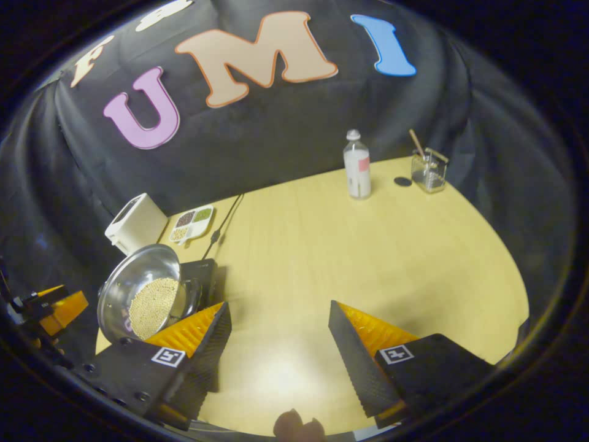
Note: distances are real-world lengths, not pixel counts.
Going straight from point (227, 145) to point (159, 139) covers 20.2 cm.
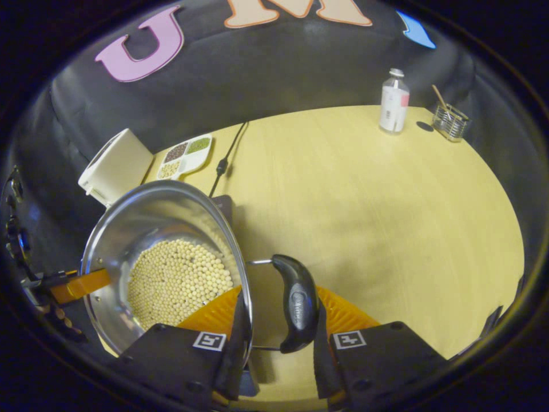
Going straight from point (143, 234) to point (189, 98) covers 39.5 cm.
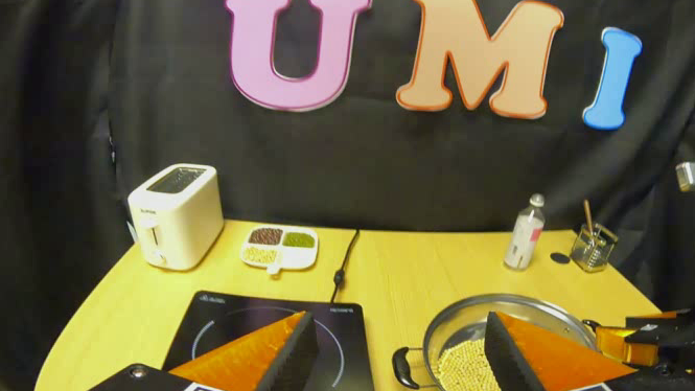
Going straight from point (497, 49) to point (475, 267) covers 51.9 cm.
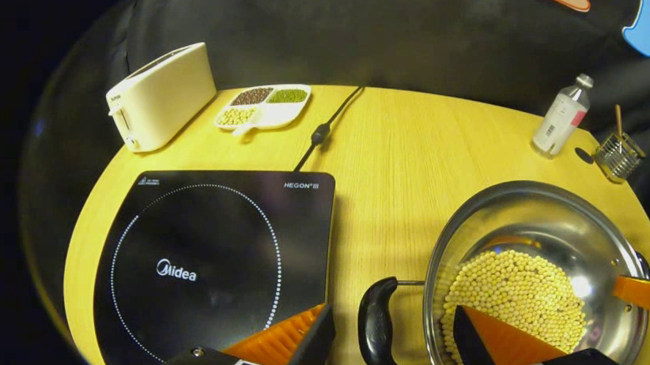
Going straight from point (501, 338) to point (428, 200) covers 21.0 cm.
